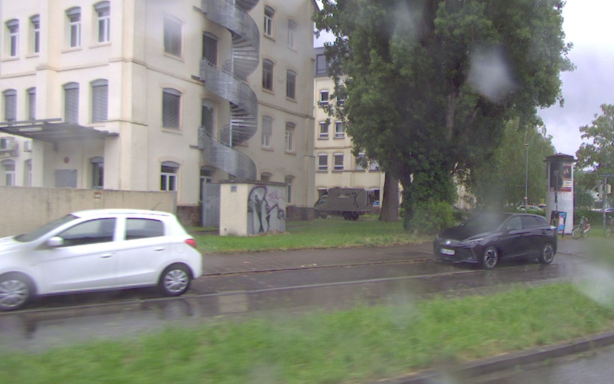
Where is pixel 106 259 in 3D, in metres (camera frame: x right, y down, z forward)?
(-3.29, 1.08, 8.98)

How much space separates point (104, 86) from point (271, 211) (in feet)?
35.8

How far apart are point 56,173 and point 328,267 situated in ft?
68.2

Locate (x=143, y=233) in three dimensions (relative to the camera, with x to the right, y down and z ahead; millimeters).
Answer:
(-2808, 701, 9369)

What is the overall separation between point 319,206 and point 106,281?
44.4m

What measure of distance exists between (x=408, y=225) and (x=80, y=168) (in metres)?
16.7

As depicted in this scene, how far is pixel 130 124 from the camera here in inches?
1014

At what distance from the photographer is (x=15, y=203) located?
18.6 metres

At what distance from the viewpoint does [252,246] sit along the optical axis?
15787mm

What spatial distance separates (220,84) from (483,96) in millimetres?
14816

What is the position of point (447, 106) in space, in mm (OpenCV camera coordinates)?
(5668, -3309, 20191)

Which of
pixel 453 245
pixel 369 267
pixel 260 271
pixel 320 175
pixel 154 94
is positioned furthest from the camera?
pixel 320 175

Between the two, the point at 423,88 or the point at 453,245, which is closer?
the point at 453,245

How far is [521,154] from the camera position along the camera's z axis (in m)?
47.0

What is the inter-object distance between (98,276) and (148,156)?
19100 millimetres

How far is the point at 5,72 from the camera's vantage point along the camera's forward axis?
30769mm

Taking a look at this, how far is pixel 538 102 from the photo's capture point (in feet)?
59.1

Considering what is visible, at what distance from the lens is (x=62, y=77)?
2838 centimetres

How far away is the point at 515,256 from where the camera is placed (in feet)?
49.7

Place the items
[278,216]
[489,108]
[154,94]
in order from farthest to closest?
[154,94], [278,216], [489,108]

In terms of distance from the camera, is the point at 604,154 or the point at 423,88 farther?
the point at 604,154

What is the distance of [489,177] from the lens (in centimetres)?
2874
